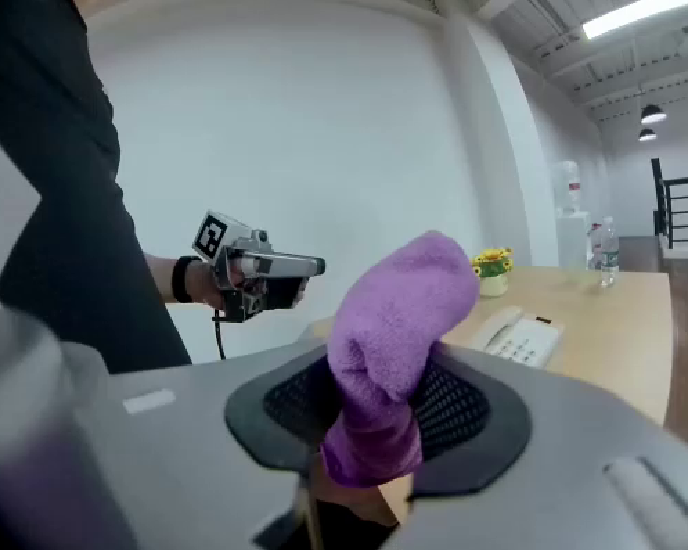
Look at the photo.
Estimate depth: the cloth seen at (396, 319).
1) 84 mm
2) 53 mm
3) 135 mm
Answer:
1
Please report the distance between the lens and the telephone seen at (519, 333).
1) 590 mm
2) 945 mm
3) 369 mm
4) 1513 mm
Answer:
3
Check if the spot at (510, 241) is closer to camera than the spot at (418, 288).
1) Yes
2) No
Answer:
2
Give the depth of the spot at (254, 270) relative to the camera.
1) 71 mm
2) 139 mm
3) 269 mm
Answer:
3
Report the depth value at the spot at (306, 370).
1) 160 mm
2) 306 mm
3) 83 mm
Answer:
3
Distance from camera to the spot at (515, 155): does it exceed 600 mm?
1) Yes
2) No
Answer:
1
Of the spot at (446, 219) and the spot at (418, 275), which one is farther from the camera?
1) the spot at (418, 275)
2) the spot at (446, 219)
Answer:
2
